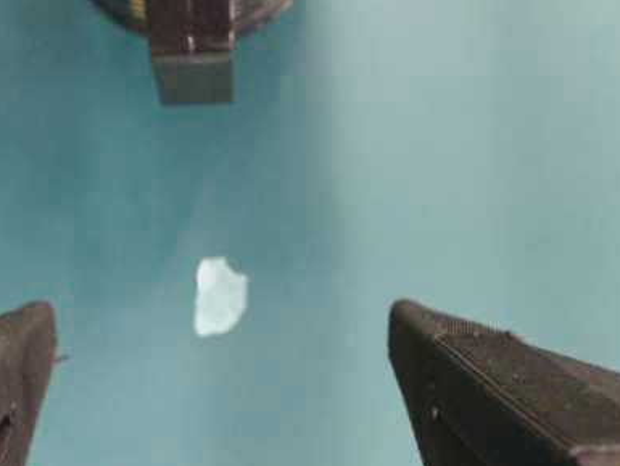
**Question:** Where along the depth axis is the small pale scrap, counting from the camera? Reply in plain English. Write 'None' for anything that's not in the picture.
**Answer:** The depth is 24.0cm.

